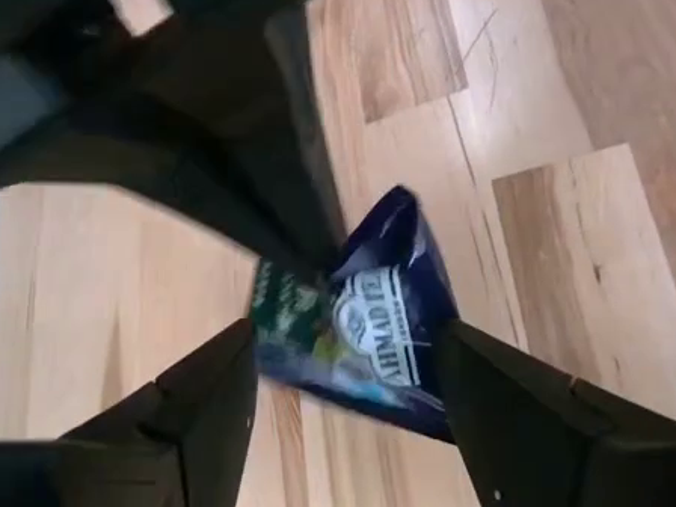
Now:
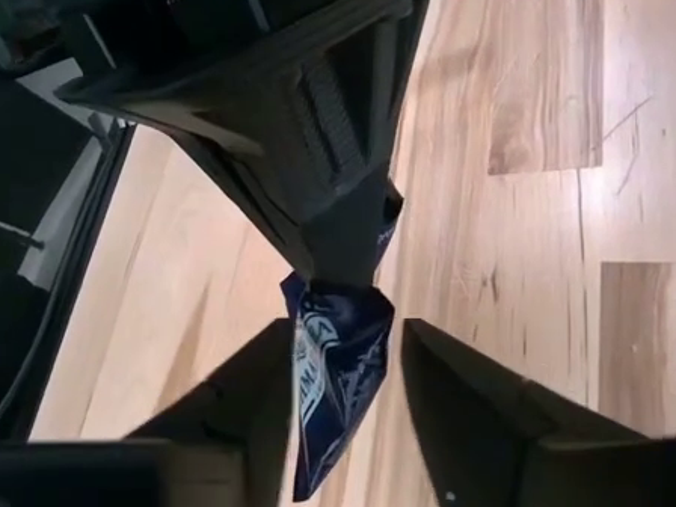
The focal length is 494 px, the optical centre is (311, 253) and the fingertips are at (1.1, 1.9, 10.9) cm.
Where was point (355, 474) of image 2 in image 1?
[313, 464]
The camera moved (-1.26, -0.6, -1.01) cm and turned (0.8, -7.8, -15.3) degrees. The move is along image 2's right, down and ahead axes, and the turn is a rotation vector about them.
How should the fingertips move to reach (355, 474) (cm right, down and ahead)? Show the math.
Match in image 1: (313, 464)
Lens distortion: small
Without the rotation = (313, 464) rotated by (-0.8, 7.8, 15.3) degrees = (323, 475)
Parallax in x = 323 - 355 = -32 px
Pixels from centre = 323 - 311 = 12 px
Depth = (focal length * move right - pixels from centre * move ahead) / parallax = (494 * (-1.26) - 12 * (-1.01)) / (-32) = (-622.44 - (-12.12)) / (-32) = -610.32 / (-32) = 19.1 cm
Right of the camera = (x - centre x) * depth / focal length = (355 - 311) * 19.1 / 494 = 1.7 cm
Down from the camera = (y - centre y) * depth / focal length = (474 - 253) * 19.1 / 494 = 8.5 cm
Offset = (right, down, depth) - fingertips = (1.7, 8.5, 19.1) - (1.1, 1.9, 10.9) = (0.6, 6.6, 8.2) cm
Between the fingers? no
